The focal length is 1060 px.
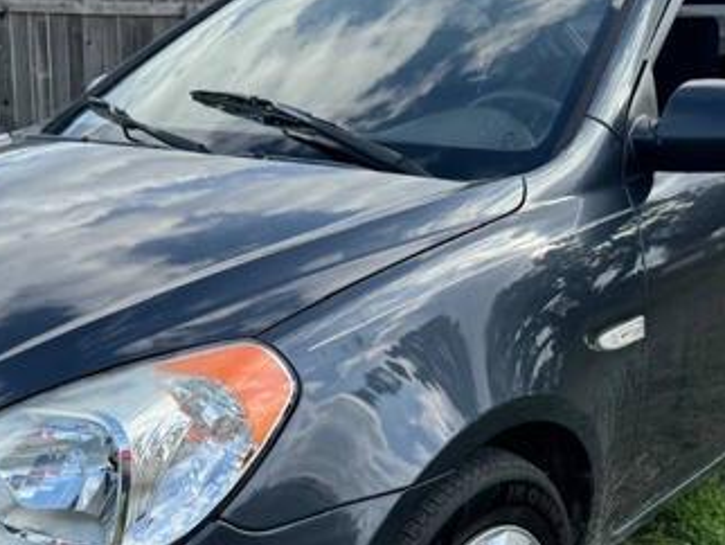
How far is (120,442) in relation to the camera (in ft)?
4.52

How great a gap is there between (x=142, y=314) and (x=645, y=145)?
1199 mm

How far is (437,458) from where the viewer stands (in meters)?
1.63

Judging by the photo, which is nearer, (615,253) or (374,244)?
(374,244)

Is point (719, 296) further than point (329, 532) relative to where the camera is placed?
Yes

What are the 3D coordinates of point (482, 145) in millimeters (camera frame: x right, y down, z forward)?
(243, -258, 2226)

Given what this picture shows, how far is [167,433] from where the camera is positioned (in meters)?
1.41

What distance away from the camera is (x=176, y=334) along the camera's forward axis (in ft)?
4.97

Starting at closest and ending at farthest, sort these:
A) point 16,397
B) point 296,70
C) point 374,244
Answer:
1. point 16,397
2. point 374,244
3. point 296,70

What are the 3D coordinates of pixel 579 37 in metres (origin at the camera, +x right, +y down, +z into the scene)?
(0.47, -0.52, 2.44)

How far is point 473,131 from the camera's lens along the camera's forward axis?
7.46ft

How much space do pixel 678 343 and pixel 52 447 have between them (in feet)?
4.88

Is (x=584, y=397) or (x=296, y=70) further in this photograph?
(x=296, y=70)

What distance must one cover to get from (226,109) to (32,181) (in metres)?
0.54

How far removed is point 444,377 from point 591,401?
0.48 m

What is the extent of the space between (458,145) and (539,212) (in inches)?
11.1

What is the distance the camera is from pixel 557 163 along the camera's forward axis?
2142 millimetres

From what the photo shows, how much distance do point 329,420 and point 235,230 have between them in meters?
0.47

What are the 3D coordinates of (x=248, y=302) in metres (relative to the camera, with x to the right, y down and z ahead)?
(-0.17, 0.05, 1.59)

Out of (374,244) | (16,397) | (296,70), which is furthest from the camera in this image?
(296,70)

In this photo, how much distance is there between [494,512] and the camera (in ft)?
5.96

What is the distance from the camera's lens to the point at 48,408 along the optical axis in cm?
141

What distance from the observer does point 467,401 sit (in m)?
1.70
